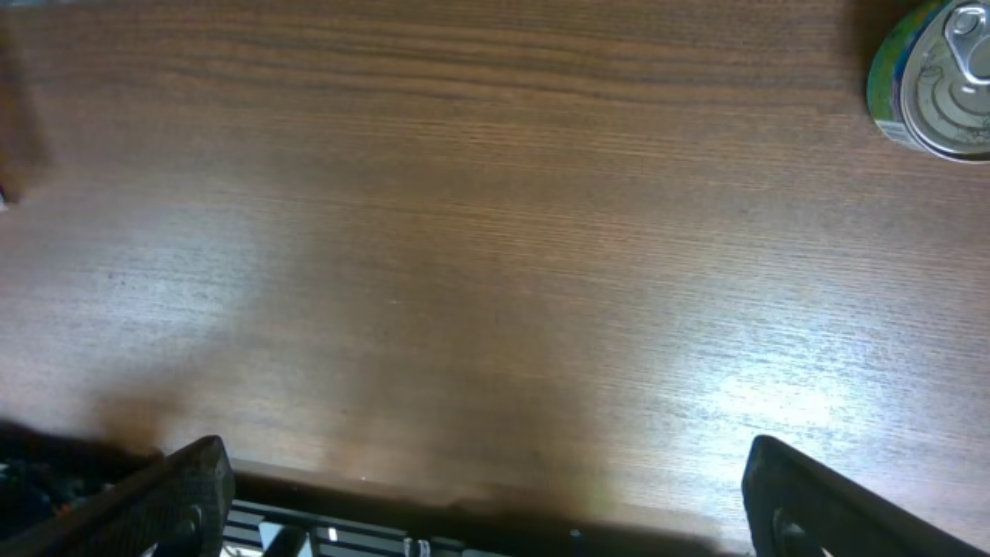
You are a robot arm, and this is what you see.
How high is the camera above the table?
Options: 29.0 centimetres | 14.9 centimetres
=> 29.0 centimetres
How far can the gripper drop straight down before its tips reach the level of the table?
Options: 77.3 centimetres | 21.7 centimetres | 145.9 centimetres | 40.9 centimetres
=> 21.7 centimetres
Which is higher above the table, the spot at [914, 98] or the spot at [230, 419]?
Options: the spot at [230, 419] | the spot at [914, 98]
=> the spot at [914, 98]
